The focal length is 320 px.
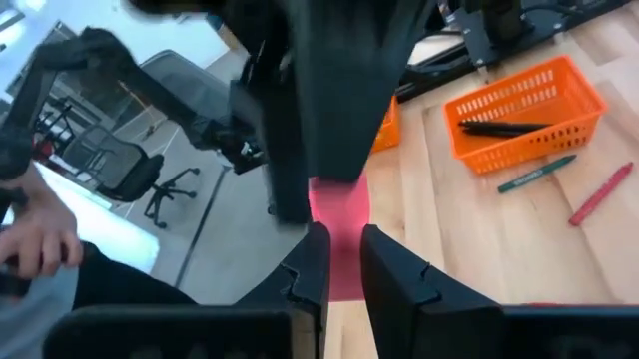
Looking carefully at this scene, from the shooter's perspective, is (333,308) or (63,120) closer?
(333,308)

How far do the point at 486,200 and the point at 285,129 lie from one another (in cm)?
34.6

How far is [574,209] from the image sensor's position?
0.337m

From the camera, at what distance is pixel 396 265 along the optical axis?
75 mm

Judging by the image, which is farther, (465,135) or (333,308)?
(465,135)

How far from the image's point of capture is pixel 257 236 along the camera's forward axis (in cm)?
199.7

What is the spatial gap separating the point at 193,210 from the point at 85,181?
1.067 m

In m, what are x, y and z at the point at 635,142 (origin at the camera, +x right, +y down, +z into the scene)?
(0.340, -0.043, 0.342)

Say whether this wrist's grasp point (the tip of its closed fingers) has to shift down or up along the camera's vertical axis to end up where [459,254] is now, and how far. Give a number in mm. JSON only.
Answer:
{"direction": "down", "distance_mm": 67}

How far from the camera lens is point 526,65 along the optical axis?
0.490 metres

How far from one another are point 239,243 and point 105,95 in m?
3.447

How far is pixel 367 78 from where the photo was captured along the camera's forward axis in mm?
89

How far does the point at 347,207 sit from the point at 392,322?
41mm

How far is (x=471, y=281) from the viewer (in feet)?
1.165

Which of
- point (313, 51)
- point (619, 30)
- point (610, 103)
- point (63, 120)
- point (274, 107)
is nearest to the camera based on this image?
point (313, 51)

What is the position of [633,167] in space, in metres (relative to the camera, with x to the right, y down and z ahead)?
(0.326, -0.016, 0.329)

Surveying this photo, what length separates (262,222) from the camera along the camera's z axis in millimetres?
2050

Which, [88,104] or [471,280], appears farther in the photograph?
[88,104]

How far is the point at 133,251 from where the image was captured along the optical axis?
241.4 cm

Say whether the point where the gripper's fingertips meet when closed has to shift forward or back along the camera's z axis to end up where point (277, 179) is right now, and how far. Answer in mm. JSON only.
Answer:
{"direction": "forward", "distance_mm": 20}

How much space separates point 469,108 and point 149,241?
2714mm

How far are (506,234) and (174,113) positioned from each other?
67.8cm

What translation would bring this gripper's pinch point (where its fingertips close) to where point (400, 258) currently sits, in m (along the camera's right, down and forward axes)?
(0.010, 0.000, -0.031)

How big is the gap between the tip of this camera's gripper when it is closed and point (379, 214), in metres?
0.390

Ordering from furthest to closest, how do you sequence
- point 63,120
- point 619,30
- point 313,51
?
1. point 63,120
2. point 619,30
3. point 313,51

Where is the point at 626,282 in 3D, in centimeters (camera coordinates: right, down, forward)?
(27.1, 8.8, 28.0)

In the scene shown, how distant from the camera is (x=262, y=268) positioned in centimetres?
180.2
